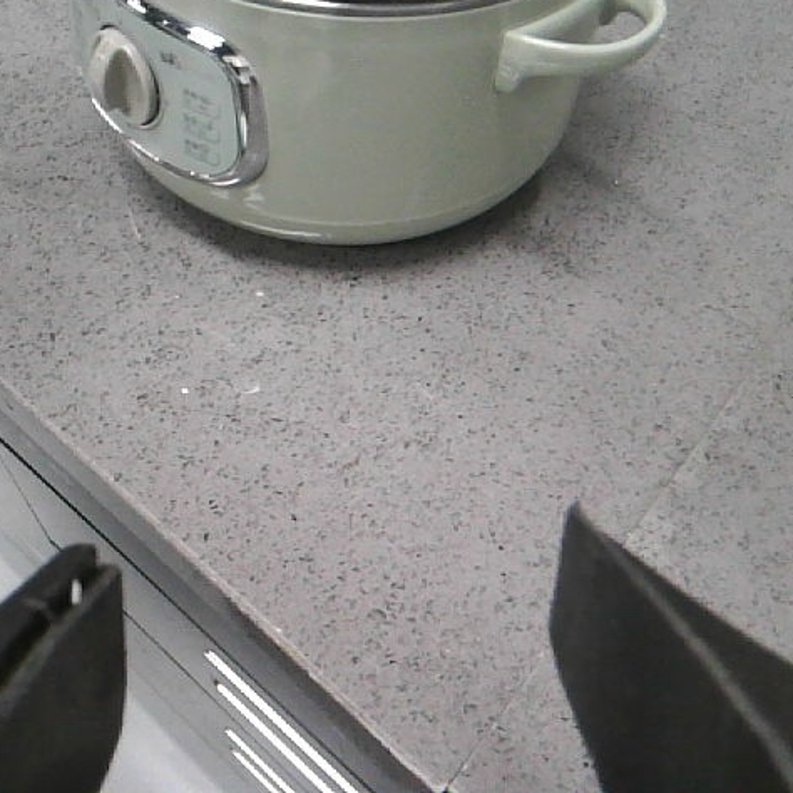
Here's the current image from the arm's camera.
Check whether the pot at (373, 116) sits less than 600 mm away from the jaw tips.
Yep.
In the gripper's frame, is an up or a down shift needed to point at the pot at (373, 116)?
Up.
